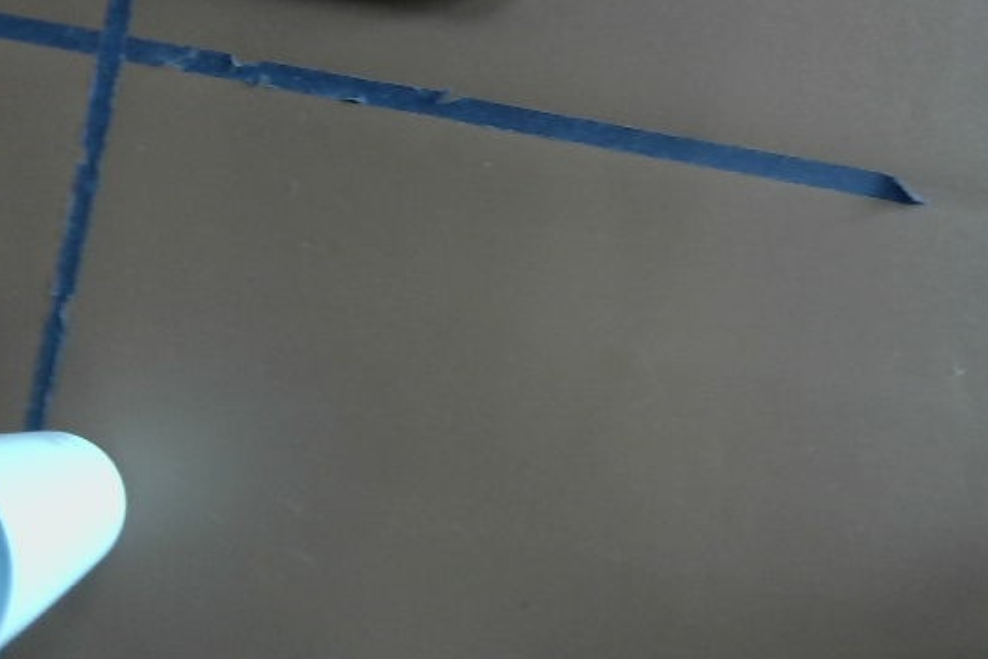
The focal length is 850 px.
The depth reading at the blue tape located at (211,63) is 33.2 cm.
